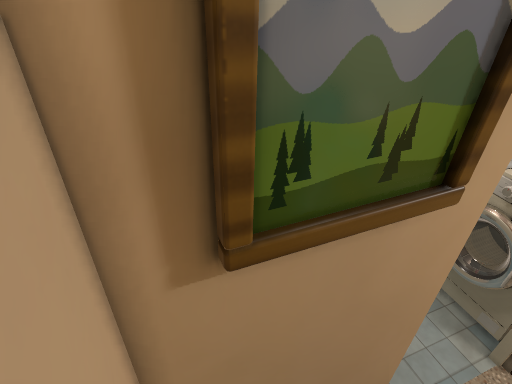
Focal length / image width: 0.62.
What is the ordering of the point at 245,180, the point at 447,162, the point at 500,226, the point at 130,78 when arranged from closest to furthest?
the point at 130,78 → the point at 245,180 → the point at 447,162 → the point at 500,226

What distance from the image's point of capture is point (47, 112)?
0.206m

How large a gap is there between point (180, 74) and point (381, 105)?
0.182 metres

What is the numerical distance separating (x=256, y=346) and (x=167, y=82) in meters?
0.395

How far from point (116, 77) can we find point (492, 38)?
0.334 metres

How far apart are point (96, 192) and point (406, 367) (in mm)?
1813

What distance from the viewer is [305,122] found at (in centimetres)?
27.4

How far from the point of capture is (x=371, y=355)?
2.243 ft

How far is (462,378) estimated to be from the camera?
155.7cm

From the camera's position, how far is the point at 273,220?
12.75 inches

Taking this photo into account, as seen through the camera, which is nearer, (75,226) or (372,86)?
(75,226)

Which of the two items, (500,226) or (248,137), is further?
(500,226)

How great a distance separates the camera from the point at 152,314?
348 mm

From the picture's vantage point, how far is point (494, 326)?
170.2 centimetres

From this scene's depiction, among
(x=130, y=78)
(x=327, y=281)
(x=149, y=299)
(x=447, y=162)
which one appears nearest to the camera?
(x=130, y=78)

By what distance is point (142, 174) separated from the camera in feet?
0.836

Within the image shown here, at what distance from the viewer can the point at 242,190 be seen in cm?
26.7

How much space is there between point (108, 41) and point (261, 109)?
11.2 centimetres

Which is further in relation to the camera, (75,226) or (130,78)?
(75,226)

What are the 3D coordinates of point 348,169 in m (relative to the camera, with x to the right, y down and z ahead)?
(0.093, -0.023, 0.326)

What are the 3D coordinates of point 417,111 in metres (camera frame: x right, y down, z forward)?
(0.159, -0.079, 0.319)

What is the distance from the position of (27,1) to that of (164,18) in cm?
7.2

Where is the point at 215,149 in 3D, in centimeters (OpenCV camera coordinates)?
(-3.1, -3.3, 25.1)
